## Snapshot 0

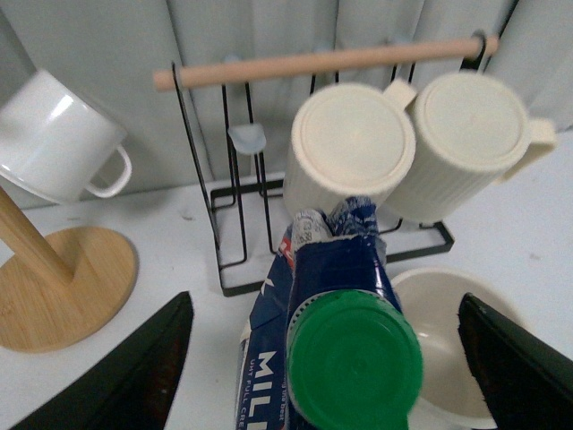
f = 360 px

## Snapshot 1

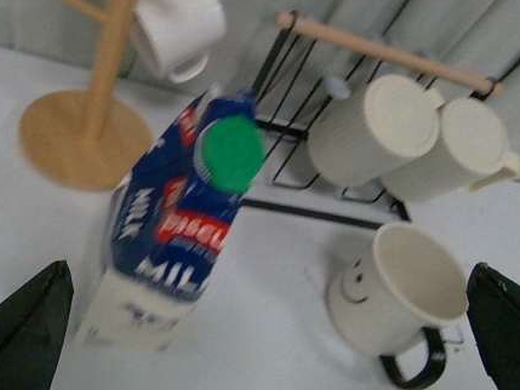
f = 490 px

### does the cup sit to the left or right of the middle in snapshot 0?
left

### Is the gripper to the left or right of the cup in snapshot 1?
left

